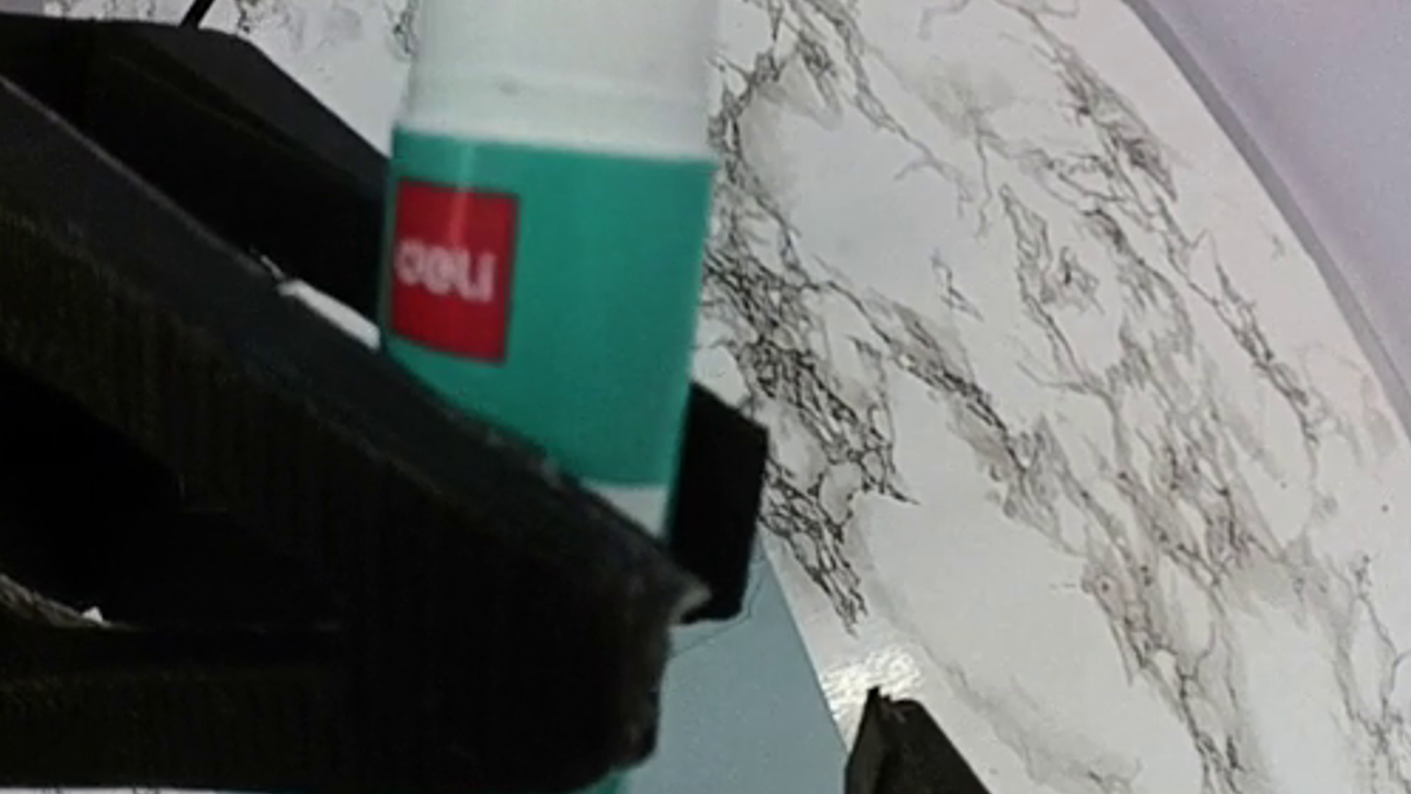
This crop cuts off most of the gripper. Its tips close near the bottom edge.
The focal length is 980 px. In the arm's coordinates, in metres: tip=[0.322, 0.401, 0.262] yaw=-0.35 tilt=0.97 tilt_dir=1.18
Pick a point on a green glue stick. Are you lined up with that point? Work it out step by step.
Green glue stick: at (551, 157)
Going straight down, the gripper lands at: (622, 773)
Gap right in the image: about -0.007 m
Gap up in the image: about 0.029 m
Image right, in the arm's axes = (cos(yaw), sin(yaw)) = (cos(-0.35), sin(-0.35)) = (0.939, -0.343)
Image up, in the arm's axes = (-sin(yaw), cos(yaw)) = (0.343, 0.939)
Move = gap right * image right + gap up * image up = -0.007 * (0.939, -0.343) + 0.029 * (0.343, 0.939) = (0.003, 0.030) m
Target = tip + move = (0.322, 0.401) + (0.003, 0.030) = (0.325, 0.431) m
Distance to move = sqrt(0.003^2 + 0.030^2) = 0.030 m
Lined up (within 0.02 m)? 0.030 >= 0.02, so no
